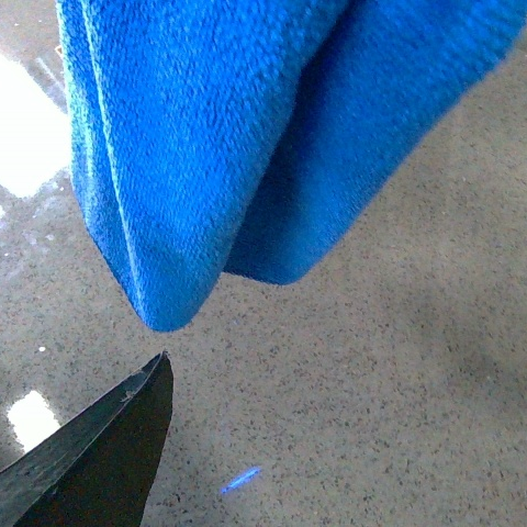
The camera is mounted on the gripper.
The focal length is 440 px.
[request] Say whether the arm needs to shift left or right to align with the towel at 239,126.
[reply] Pretty sure it's left.
